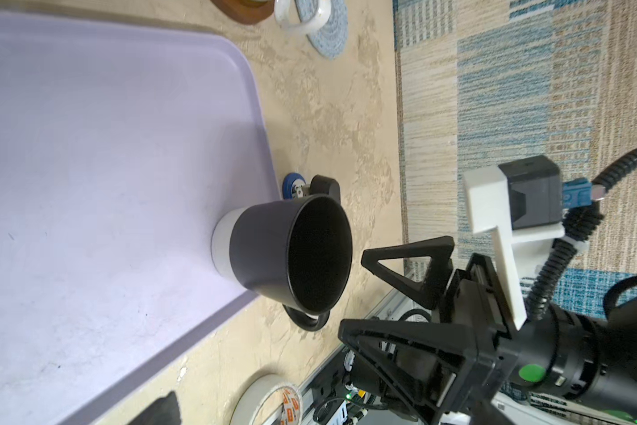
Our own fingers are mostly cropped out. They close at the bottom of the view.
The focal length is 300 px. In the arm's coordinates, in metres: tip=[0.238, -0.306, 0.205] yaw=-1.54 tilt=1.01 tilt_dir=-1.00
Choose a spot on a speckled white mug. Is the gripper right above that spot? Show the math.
Speckled white mug: pixel (284, 5)
Spot straight below the gripper: (95, 323)
Gap right in the picture ≈ 0.118 m
Gap up in the picture ≈ 0.240 m
Picture right, in the arm's axes = (cos(yaw), sin(yaw)) = (cos(-1.54), sin(-1.54)) = (0.031, -1.000)
Picture up, in the arm's axes = (-sin(yaw), cos(yaw)) = (1.000, 0.031)
Move = gap right × picture right + gap up × picture up = 0.118 × (0.031, -1.000) + 0.240 × (1.000, 0.031) = (0.244, -0.111) m
New position = tip + move = (0.238, -0.306) + (0.244, -0.111) = (0.482, -0.417) m
Length of the move = √(0.244² + (-0.111)²) = 0.268 m
Lined up (within 0.02 m)? 0.268 ≥ 0.02, so no
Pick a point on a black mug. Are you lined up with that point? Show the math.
Black mug: pixel (281, 245)
Spot straight below the gripper: (95, 323)
Gap right in the picture ≈ 0.074 m
Gap up in the picture ≈ 0.049 m
Picture right, in the arm's axes = (cos(yaw), sin(yaw)) = (cos(-1.54), sin(-1.54)) = (0.031, -1.000)
Picture up, in the arm's axes = (-sin(yaw), cos(yaw)) = (1.000, 0.031)
Move = gap right × picture right + gap up × picture up = 0.074 × (0.031, -1.000) + 0.049 × (1.000, 0.031) = (0.051, -0.072) m
New position = tip + move = (0.238, -0.306) + (0.051, -0.072) = (0.289, -0.378) m
Length of the move = √(0.051² + (-0.072)²) = 0.088 m
Lined up (within 0.02 m)? 0.088 ≥ 0.02, so no
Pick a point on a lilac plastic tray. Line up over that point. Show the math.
Lilac plastic tray: pixel (91, 143)
Spot straight below the gripper: (95, 323)
Gap right in the picture ≈ -0.003 m
Gap up in the picture ≈ 0.112 m
Picture right, in the arm's axes = (cos(yaw), sin(yaw)) = (cos(-1.54), sin(-1.54)) = (0.031, -1.000)
Picture up, in the arm's axes = (-sin(yaw), cos(yaw)) = (1.000, 0.031)
Move = gap right × picture right + gap up × picture up = -0.003 × (0.031, -1.000) + 0.112 × (1.000, 0.031) = (0.112, 0.006) m
New position = tip + move = (0.238, -0.306) + (0.112, 0.006) = (0.350, -0.300) m
Length of the move = √(0.112² + 0.006²) = 0.112 m
Lined up already (within 0.02 m)? 0.112 ≥ 0.02, so no
